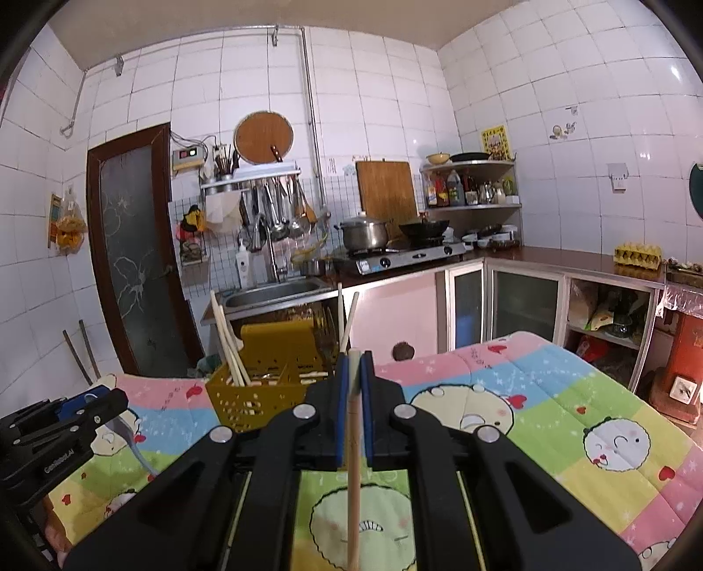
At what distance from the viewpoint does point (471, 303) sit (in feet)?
5.01

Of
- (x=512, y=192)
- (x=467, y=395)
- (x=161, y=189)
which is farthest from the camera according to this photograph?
(x=512, y=192)

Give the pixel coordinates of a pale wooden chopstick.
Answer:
(354, 475)

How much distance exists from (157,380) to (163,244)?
1.18 meters

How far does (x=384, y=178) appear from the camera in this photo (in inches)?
70.19

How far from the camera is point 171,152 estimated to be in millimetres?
1220

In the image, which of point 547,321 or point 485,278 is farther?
point 485,278

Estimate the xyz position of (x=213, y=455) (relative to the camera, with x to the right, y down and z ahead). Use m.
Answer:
(-0.036, 0.044, 0.054)

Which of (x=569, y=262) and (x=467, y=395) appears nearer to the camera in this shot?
(x=467, y=395)

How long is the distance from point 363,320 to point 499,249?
1123 mm

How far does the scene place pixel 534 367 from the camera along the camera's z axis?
1.178 ft

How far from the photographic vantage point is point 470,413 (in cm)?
31.3

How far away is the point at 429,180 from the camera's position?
1.92 m

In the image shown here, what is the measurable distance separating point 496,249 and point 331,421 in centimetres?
192.4

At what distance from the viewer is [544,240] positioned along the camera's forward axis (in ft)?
5.17

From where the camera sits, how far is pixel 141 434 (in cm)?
29.8

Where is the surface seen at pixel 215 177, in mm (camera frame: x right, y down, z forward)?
(-785, -632, 1311)

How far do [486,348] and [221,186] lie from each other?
148.0cm
